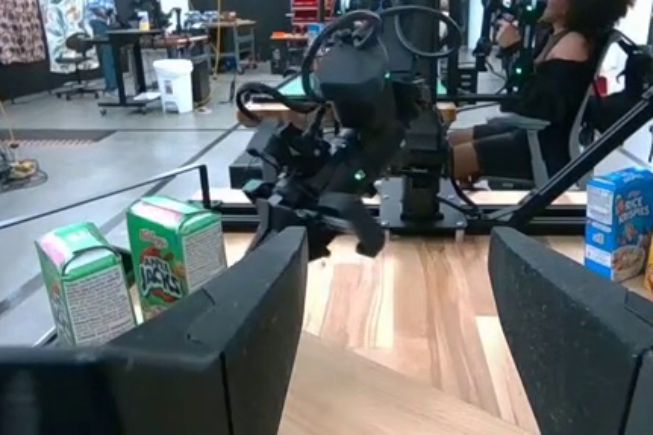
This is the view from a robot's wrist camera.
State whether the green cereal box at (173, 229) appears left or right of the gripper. left
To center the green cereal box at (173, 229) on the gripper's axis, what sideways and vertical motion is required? 15.2 centimeters left, then 11.5 centimeters down.
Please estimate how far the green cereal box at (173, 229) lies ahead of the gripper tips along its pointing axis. Approximately 23.3 centimeters.
